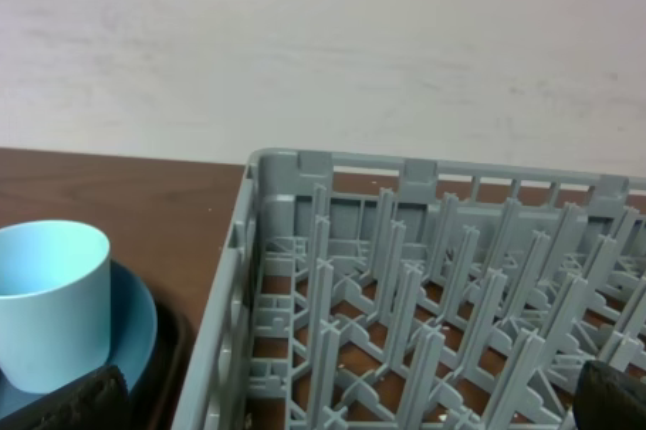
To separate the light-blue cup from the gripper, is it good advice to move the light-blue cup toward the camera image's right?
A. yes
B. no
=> B
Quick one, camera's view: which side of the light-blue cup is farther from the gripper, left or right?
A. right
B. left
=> B
